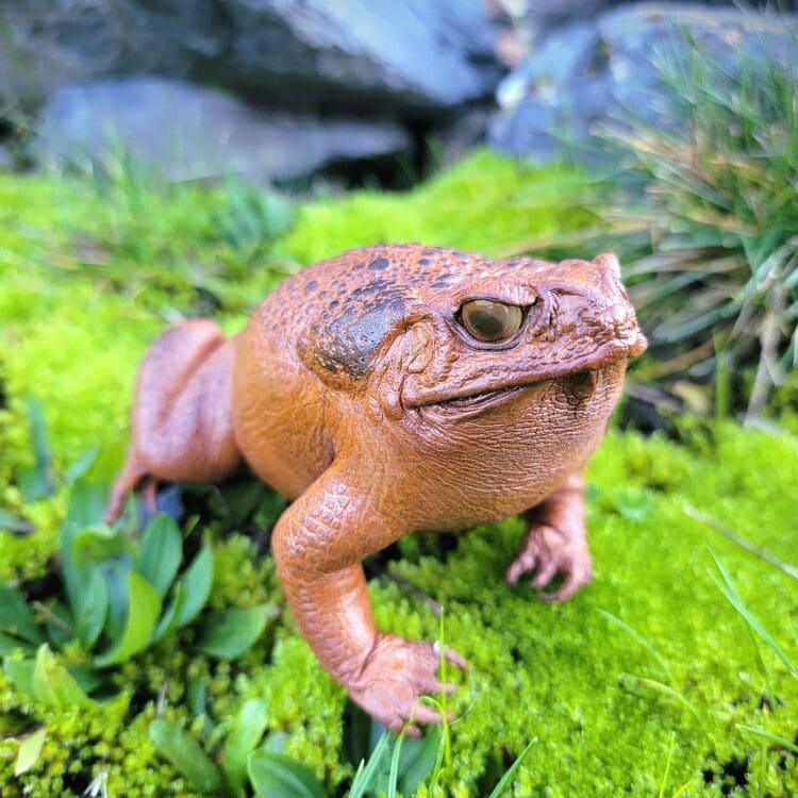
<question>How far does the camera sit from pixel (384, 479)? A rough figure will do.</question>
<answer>around 17 cm</answer>
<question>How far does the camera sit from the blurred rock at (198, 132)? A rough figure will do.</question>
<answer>around 48 cm</answer>
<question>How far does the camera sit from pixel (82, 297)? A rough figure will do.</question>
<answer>around 33 cm</answer>
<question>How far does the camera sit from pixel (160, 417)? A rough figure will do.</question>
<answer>around 21 cm</answer>
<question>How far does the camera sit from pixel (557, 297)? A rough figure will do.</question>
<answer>around 15 cm</answer>
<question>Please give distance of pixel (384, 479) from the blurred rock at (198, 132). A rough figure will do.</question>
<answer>around 37 cm</answer>
